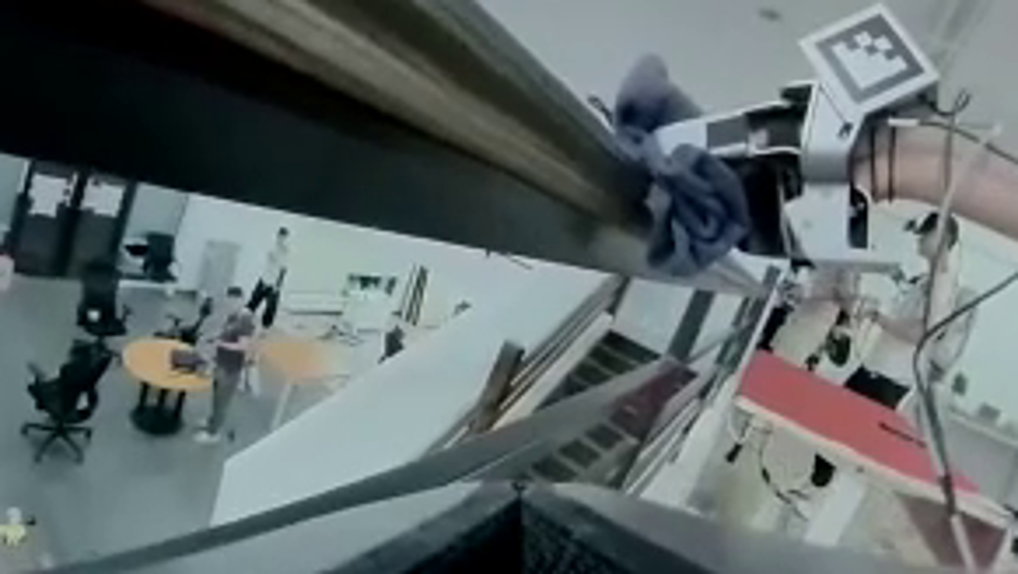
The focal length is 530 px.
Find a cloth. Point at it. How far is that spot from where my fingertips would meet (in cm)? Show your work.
Where the fingertips would meet: at (555, 462), depth ≈ 11.0 cm
Cloth: at (694, 201), depth ≈ 36.1 cm
Ahead = object depth − fingertip depth = 36.1 − 11.0 = 25.1 cm
Right of the fingertips ≈ 11.5 cm
Down from the fingertips ≈ -6.6 cm
Straight-line distance = √(ahead² + right² + down²) = √(25.1² + 11.5² + (-6.6)²) = 28.4 cm
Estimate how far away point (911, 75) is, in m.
0.286
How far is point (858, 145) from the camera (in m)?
0.309
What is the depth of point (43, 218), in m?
6.427
